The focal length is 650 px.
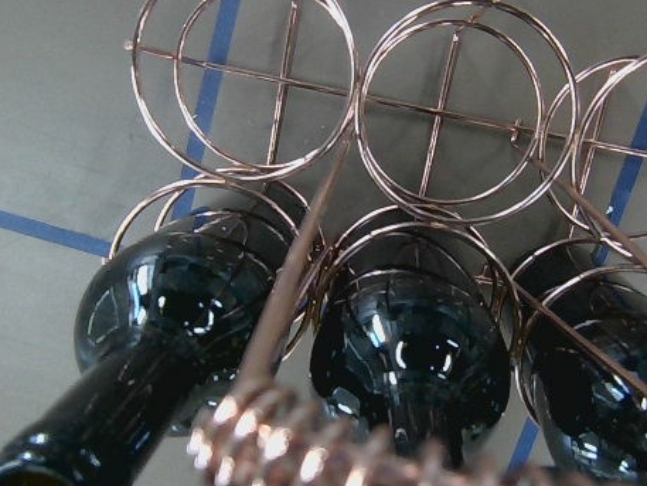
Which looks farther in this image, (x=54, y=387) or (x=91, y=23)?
(x=54, y=387)

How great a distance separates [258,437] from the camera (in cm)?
6.3

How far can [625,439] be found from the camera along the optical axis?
206mm

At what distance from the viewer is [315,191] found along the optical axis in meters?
0.368

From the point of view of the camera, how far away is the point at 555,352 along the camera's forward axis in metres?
0.248

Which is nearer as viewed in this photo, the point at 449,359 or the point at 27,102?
the point at 449,359

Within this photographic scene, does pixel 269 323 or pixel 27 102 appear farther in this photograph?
pixel 27 102

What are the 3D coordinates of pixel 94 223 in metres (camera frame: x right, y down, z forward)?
(-0.132, -0.011, 0.393)

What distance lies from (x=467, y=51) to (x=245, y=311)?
21.0 cm

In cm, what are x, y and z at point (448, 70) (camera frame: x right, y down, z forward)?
(6.8, -9.4, 35.3)

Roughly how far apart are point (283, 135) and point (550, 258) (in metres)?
0.160

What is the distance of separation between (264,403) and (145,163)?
1.105ft

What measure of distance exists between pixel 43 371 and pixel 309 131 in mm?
222

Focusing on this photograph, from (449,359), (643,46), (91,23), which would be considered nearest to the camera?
(449,359)

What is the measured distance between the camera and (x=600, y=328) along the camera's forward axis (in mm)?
237

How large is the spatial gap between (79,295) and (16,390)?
0.077 metres

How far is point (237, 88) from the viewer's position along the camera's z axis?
0.368 m

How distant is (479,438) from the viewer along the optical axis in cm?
20.7

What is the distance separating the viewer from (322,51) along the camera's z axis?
35.9 cm

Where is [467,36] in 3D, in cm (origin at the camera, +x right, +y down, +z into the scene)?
(7.8, -11.2, 35.1)

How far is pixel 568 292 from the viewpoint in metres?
0.272

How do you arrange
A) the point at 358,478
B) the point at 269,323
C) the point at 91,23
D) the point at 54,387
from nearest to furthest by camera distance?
1. the point at 358,478
2. the point at 269,323
3. the point at 91,23
4. the point at 54,387

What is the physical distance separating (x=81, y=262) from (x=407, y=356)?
257 millimetres
